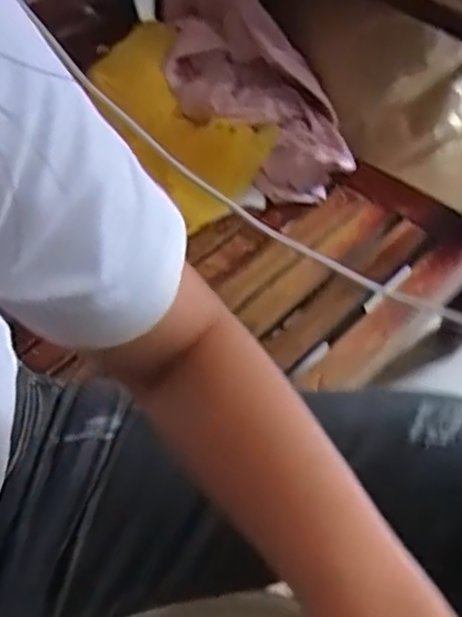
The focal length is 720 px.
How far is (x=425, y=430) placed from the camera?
482 mm

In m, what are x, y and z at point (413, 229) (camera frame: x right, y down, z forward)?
(0.205, -0.088, 0.805)

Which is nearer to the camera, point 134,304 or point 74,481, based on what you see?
point 134,304

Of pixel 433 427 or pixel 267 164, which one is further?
pixel 267 164

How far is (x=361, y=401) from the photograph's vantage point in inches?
19.67

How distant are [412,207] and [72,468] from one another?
0.50 meters

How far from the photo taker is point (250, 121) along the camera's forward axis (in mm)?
888

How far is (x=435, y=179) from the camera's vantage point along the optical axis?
3.518 feet

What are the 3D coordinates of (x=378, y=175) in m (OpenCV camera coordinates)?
(0.179, -0.161, 0.870)

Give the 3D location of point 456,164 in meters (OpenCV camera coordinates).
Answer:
(0.333, -0.211, 1.054)

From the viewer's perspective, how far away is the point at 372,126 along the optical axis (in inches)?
41.62

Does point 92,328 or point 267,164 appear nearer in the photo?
point 92,328

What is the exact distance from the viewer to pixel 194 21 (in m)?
0.90

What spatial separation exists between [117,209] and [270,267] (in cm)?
53.5

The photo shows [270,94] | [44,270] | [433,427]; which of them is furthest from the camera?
[270,94]

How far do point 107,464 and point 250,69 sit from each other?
0.57m

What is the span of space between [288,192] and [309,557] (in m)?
0.62

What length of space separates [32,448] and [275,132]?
0.52 meters

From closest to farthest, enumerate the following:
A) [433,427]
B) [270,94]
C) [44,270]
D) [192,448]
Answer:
[44,270] → [192,448] → [433,427] → [270,94]

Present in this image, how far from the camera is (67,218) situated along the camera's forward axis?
0.27 m

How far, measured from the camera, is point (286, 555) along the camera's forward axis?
31.7 centimetres

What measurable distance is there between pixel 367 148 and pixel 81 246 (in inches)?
35.43

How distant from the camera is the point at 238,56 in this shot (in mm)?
898
